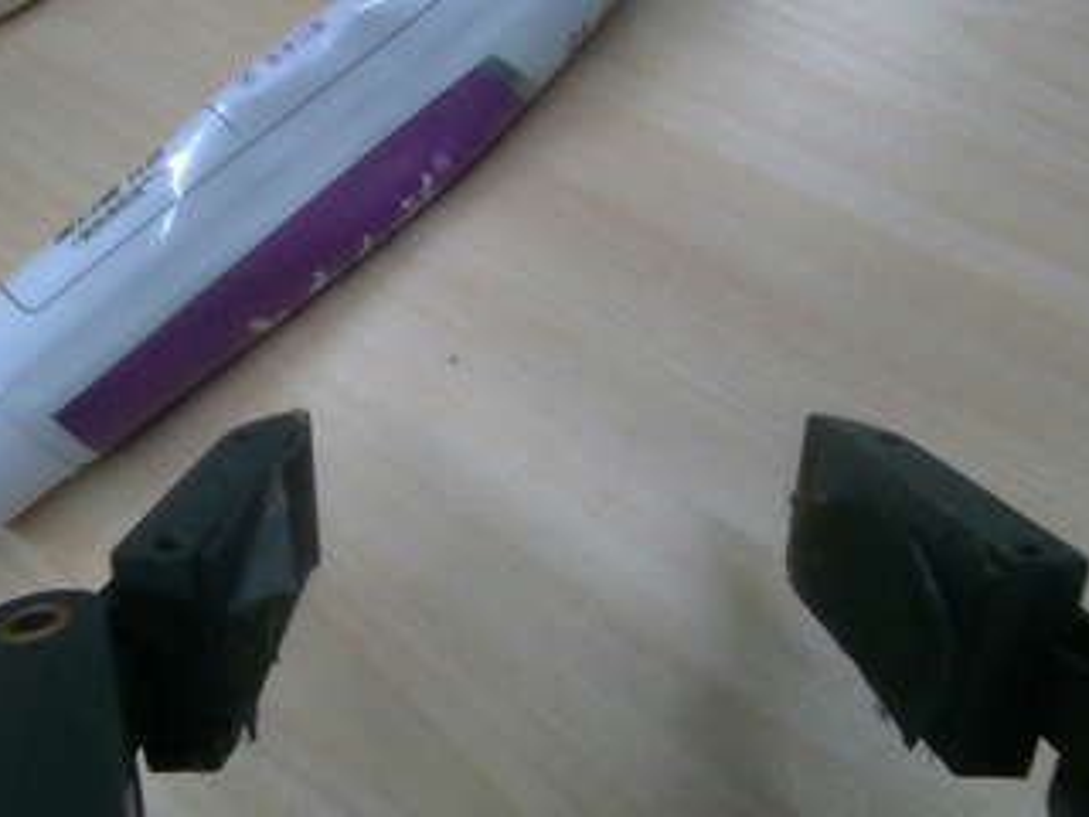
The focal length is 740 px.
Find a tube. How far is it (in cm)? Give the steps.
Location: (345, 127)
Opposite edges: (161, 148), (294, 307)
Size in pixels = sqrt((294 - 161)**2 + (307 - 148)**2) = 207 px
Real size ~ 3.5 cm
Depth = focal length * real size / size in pixels = 740 * 3.5 / 207 = 12.5 cm
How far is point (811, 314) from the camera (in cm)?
14.1
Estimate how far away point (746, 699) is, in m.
0.12
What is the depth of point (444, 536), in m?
0.13
